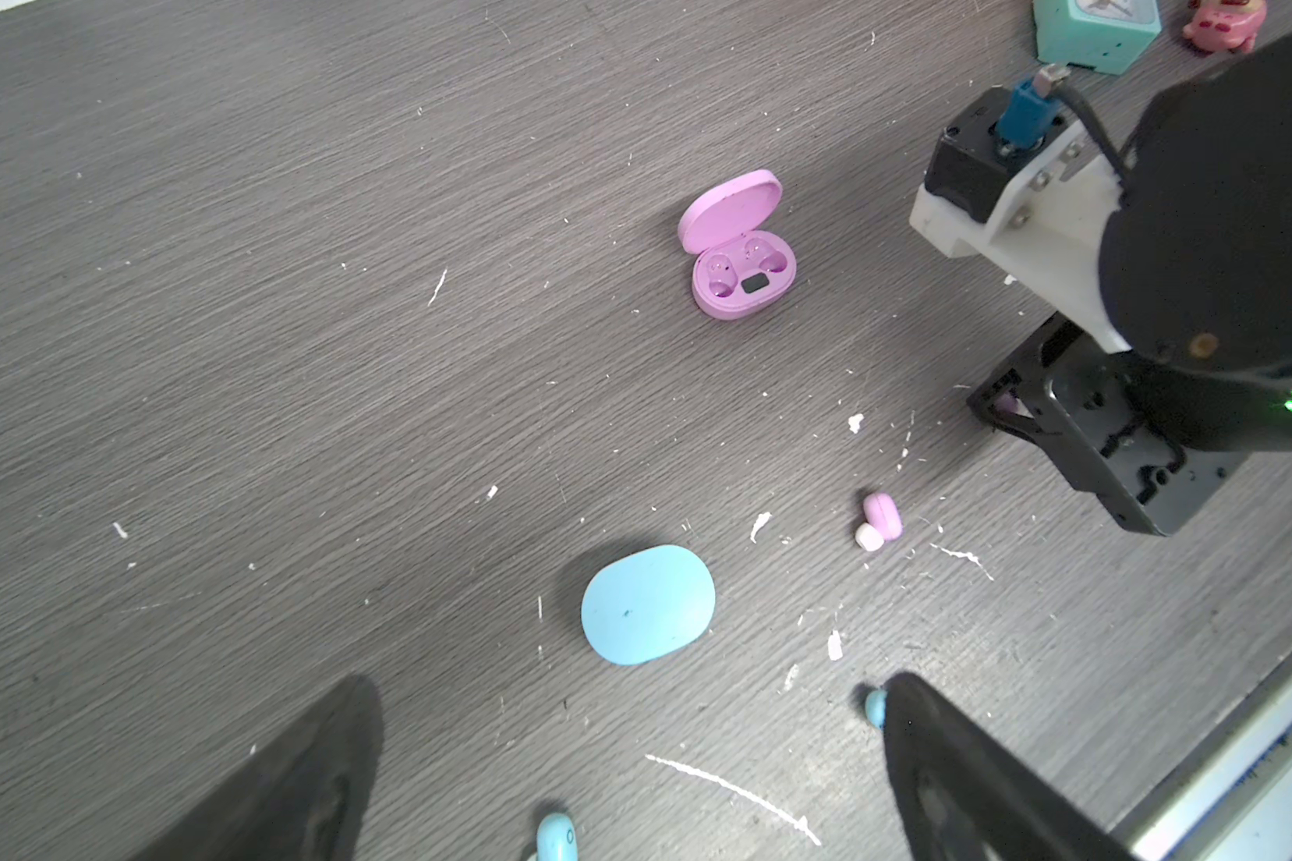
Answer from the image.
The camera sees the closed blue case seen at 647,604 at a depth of twenty-two centimetres.
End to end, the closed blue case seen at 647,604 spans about six centimetres.
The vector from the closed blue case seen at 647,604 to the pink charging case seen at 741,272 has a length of seventeen centimetres.
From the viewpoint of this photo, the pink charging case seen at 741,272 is twenty-eight centimetres away.
